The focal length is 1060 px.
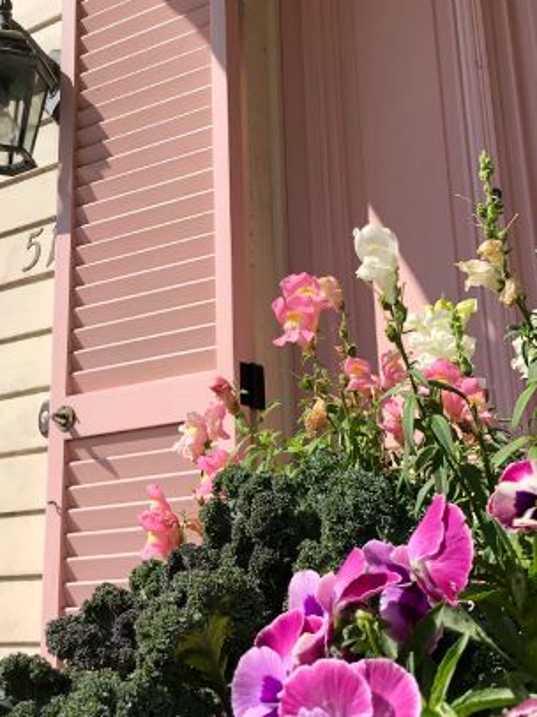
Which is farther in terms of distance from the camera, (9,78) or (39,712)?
(9,78)

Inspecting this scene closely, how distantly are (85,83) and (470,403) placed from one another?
196 cm

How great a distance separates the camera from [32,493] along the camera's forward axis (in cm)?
294

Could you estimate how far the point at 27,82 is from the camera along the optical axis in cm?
293

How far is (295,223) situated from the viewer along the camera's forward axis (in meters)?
2.78

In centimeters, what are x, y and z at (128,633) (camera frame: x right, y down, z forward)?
(-18, 35, 138)

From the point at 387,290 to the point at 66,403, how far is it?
5.00 ft

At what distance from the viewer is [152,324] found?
2674 mm

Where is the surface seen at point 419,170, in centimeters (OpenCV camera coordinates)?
(37, -46, 259)

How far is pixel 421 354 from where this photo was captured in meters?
1.53

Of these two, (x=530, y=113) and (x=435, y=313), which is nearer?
(x=435, y=313)

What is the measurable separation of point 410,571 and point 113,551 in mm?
1658

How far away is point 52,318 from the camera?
2989mm

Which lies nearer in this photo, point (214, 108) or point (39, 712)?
point (39, 712)

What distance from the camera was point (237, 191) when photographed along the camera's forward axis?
103 inches

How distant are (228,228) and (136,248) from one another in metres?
0.32

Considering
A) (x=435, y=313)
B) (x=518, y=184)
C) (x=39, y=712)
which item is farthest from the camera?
(x=518, y=184)

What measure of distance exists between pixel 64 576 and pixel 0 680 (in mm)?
1335

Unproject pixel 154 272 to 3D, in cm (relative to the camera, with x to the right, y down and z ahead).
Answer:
(-29, -22, 271)

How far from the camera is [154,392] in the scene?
2581 mm

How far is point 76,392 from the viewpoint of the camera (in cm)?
277

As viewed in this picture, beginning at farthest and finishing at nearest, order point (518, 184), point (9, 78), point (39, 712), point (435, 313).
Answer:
point (9, 78), point (518, 184), point (435, 313), point (39, 712)

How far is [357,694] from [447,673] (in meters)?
0.13
